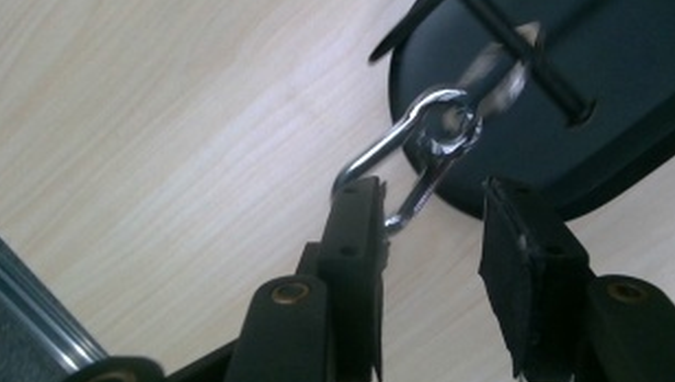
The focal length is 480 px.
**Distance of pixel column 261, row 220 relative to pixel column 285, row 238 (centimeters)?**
about 1.9 centimeters

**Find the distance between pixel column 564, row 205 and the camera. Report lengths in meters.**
about 0.274 meters

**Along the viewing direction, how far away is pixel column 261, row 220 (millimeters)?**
about 311 millimeters

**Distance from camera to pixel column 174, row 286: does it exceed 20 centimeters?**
yes

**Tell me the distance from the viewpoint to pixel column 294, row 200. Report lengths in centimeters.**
about 30.5 centimeters

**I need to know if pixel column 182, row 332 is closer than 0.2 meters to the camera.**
no

